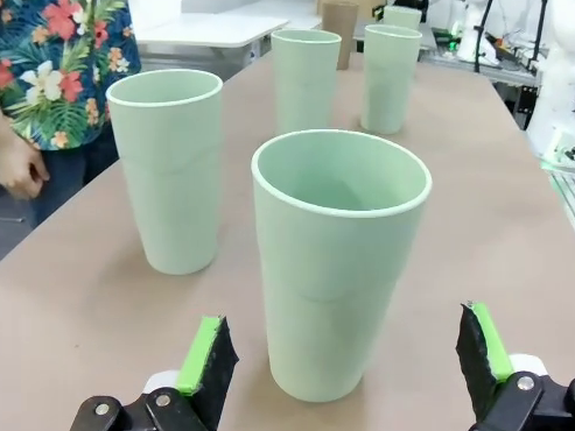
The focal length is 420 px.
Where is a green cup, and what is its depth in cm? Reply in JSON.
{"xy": [338, 259], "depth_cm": 18.0}
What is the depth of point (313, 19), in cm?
232.8
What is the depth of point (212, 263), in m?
0.376
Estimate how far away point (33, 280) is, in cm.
33.1
